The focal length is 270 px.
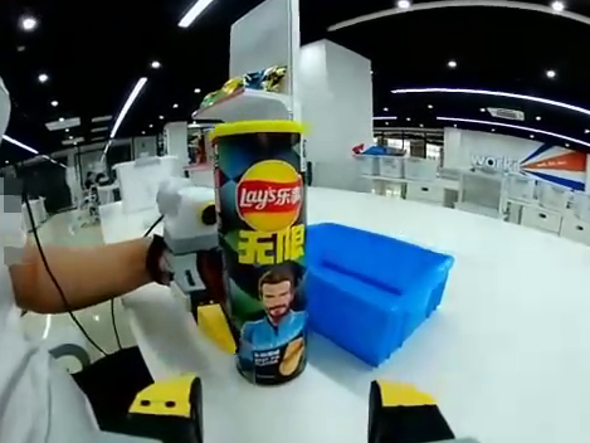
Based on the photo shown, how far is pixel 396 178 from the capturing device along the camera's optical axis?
2613 mm

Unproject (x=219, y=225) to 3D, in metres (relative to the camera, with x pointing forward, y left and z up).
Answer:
(0.174, 0.051, -0.002)

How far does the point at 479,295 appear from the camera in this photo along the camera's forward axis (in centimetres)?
32.6

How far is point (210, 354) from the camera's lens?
0.233m

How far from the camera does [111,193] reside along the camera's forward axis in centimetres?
496.1

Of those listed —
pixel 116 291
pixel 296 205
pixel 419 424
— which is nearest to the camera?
pixel 419 424

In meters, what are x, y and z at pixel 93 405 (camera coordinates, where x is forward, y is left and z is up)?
(0.188, 0.243, -0.210)

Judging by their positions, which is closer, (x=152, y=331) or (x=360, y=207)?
(x=152, y=331)

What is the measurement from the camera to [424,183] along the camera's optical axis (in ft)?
7.715

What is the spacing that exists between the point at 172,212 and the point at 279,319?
153 mm

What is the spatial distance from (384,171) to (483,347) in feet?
8.796

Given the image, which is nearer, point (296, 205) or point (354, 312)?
point (296, 205)

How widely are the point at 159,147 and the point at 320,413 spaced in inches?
283.44

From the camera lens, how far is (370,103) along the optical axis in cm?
345.9

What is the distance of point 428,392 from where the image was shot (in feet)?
0.569

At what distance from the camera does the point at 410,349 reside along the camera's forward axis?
23.4 centimetres

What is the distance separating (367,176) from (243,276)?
2824 millimetres

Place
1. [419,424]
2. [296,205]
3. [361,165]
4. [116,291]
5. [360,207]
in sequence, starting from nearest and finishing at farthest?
1. [419,424]
2. [296,205]
3. [116,291]
4. [360,207]
5. [361,165]

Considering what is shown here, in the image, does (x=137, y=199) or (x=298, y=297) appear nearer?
(x=298, y=297)

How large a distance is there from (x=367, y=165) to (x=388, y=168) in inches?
9.83

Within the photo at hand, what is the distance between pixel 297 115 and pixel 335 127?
5.856 ft

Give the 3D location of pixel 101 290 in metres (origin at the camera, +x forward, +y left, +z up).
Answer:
(0.278, 0.260, -0.084)

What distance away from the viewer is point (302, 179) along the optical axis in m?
0.173
